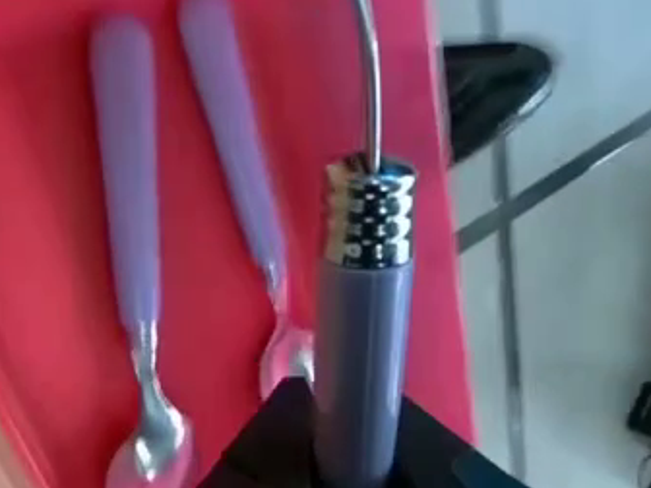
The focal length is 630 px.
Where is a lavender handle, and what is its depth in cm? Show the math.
Pixel: (123, 53)
Edges: (117, 16), (145, 324)
Apparent span = sqrt((145 - 117)**2 + (324 - 16)**2) = 309 px
Real span ~ 8.9 cm
Distance = focal length * real span / apparent span = 630 * 8.9 / 309 = 18.1 cm
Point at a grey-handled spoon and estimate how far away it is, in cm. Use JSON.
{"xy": [152, 463], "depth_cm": 20.4}
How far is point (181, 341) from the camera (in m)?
0.209
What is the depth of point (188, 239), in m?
0.202
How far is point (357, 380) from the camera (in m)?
0.070
